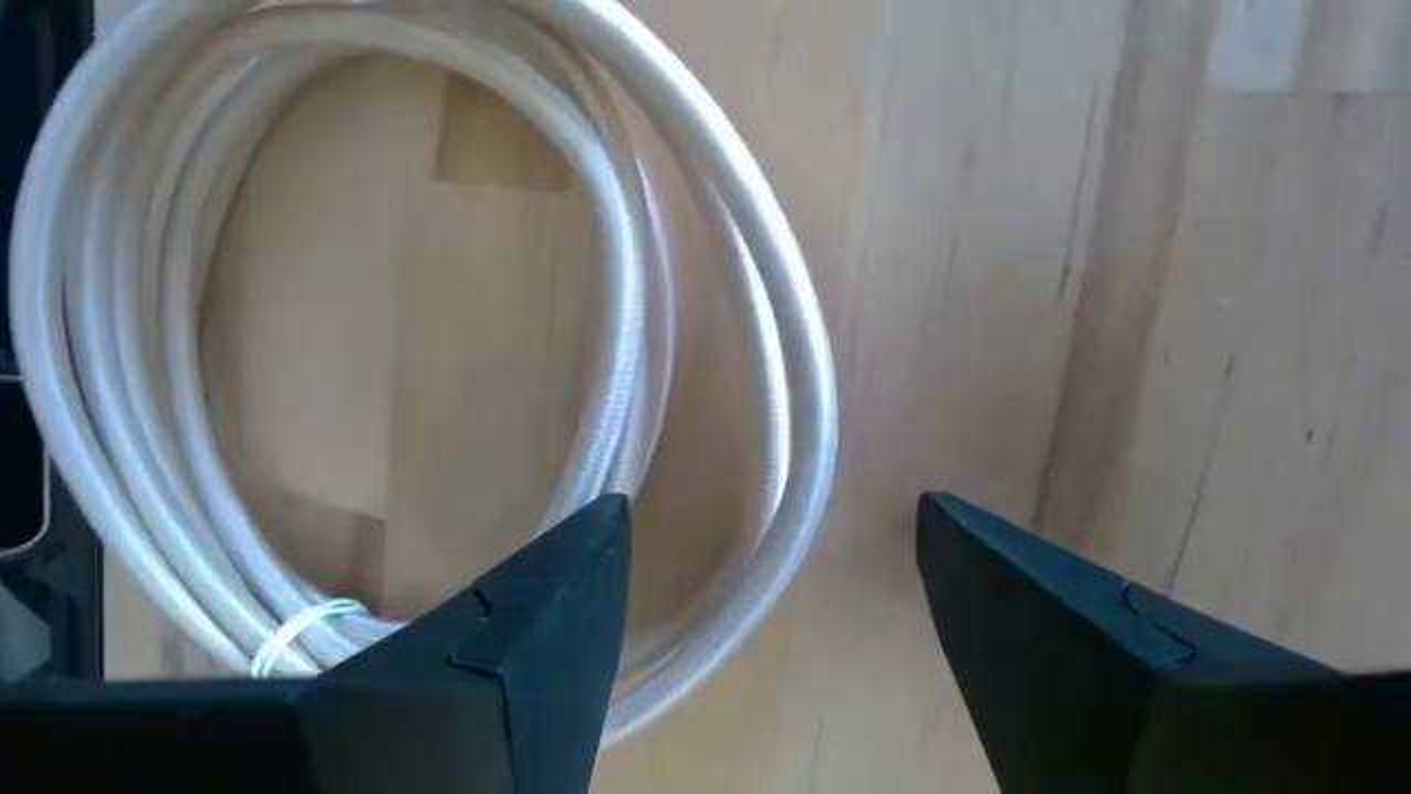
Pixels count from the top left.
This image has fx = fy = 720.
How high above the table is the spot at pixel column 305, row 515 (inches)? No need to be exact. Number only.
0
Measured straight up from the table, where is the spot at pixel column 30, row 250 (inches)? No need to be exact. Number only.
1
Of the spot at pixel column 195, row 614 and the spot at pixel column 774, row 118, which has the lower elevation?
spot at pixel column 774, row 118
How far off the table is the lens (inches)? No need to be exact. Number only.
4
